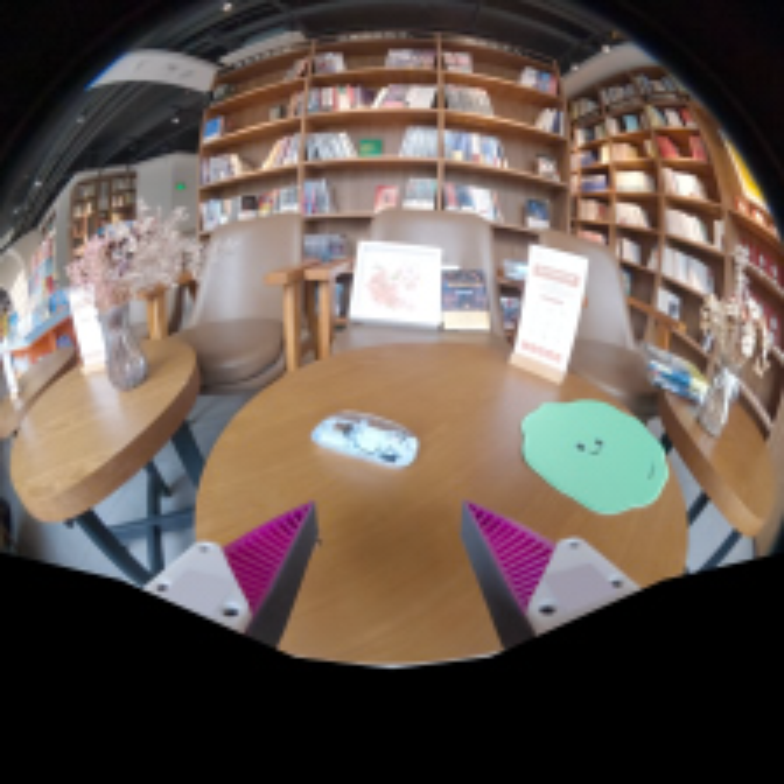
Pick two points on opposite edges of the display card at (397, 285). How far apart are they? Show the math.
Real size ≈ 28.1 cm
Endpoints: (355, 285), (439, 285)
Size in the image = 439 - 355 = 84 px
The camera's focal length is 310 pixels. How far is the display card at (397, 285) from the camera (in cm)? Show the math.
Depth = focal length · real size / size in the image = 310 · 28.1 / 84 = 103.7 cm
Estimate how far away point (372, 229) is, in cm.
101.4
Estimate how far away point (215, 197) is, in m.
1.723
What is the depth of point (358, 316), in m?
0.966
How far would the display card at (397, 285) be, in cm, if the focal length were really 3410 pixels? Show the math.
Depth = focal length · real size / size in the image = 3410 · 28.1 / 84 = 1140.7 cm
